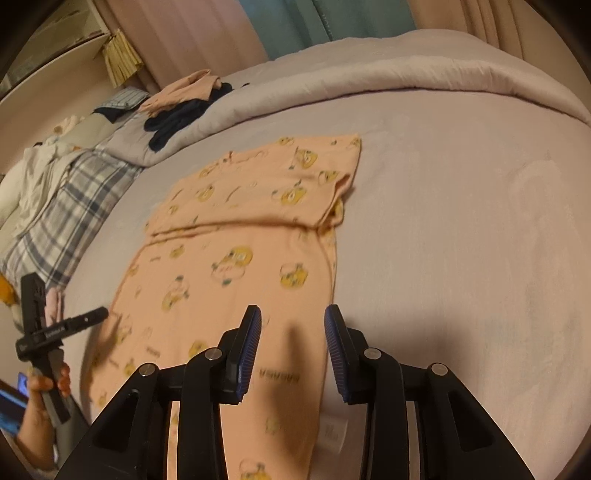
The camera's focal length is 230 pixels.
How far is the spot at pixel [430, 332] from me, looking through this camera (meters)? Depth: 0.114 m.
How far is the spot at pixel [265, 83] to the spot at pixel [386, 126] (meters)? I'd say 0.392 m.
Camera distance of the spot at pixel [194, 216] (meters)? 0.267 m.
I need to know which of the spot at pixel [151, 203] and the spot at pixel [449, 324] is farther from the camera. The spot at pixel [151, 203], by depth.
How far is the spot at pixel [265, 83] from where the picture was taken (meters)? I'd say 0.478 m.
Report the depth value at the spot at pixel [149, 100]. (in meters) Estimated at 0.491 m.
